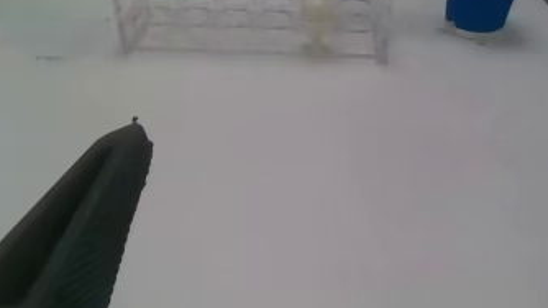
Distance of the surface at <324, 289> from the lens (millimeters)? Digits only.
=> 288
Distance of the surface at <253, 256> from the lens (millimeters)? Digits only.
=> 306
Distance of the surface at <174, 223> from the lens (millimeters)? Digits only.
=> 328
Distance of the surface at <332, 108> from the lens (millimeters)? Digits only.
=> 420
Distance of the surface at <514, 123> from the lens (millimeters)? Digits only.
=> 403
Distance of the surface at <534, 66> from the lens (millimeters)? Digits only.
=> 471
